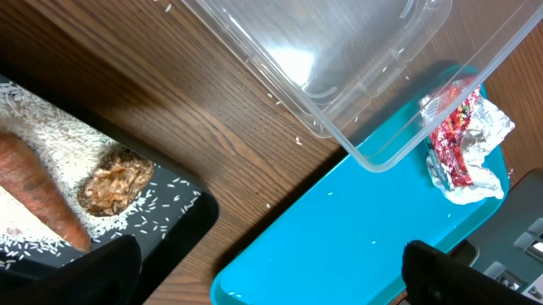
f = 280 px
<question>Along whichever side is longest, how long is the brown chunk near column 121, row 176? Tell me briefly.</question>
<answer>Approximately 6.3 centimetres.</answer>
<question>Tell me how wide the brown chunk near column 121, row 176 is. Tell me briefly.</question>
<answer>Probably around 3.6 centimetres.</answer>
